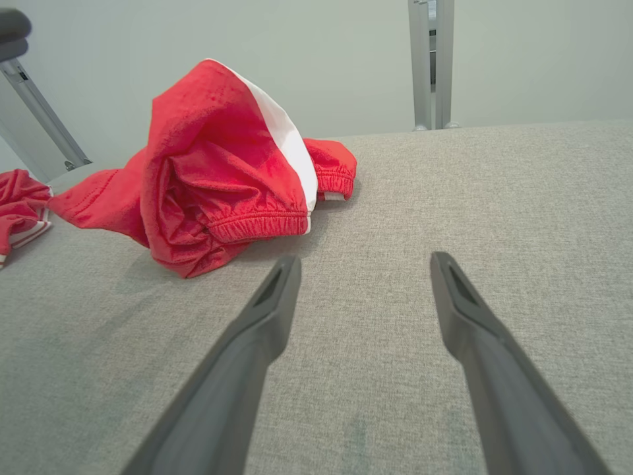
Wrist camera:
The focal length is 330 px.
Taking the spot at 51,439 as the reference, how far behind it is the spot at 42,219 in depth?
A: 8.4 inches
B: 2.9 inches
C: 4.9 inches
D: 1.7 inches
Answer: A: 8.4 inches
Compute the depth of the spot at 20,107 in camera coordinates.
A: 35.3 inches
B: 19.2 inches
Answer: A: 35.3 inches
Estimate, in the real 3D scene, the distance from the spot at 146,29 to the spot at 225,233.
A: 77.0 inches
B: 46.5 inches
C: 28.0 inches
Answer: C: 28.0 inches
Could you estimate how far the spot at 599,171 is from the camera?
A: 14.3 inches
B: 29.1 inches
C: 10.0 inches
D: 20.4 inches
Answer: C: 10.0 inches
Please report the distance between the lens and the spot at 444,204.
A: 2.9 inches
B: 10.4 inches
C: 19.8 inches
D: 5.5 inches
Answer: B: 10.4 inches
how far is the spot at 42,219 from the spot at 51,439 in real life
A: 112.8 inches
B: 53.6 inches
C: 25.5 inches
D: 12.1 inches
Answer: D: 12.1 inches
